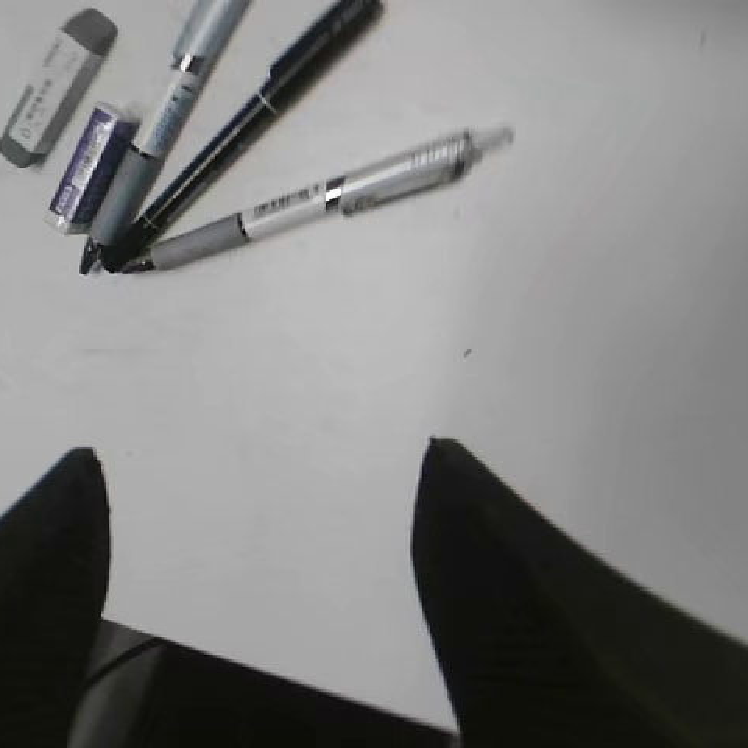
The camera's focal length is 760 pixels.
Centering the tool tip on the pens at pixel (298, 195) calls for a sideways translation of 0.016 m right.
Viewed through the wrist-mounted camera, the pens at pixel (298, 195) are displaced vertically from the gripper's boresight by 0.011 m up.
